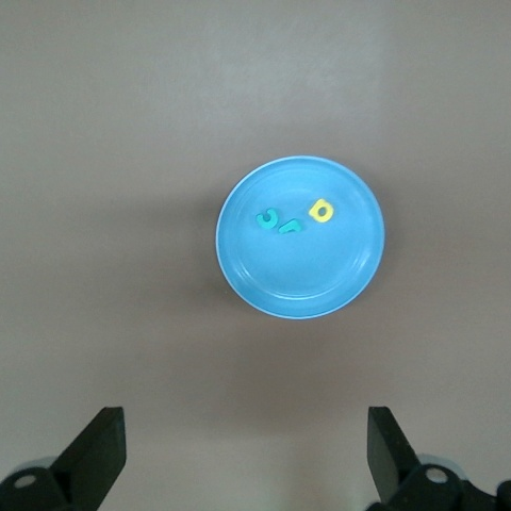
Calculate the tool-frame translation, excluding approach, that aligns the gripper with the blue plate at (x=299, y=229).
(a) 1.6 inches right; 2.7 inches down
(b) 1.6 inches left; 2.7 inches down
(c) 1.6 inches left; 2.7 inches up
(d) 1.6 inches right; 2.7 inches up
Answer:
d
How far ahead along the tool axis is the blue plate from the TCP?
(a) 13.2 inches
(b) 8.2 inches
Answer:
a
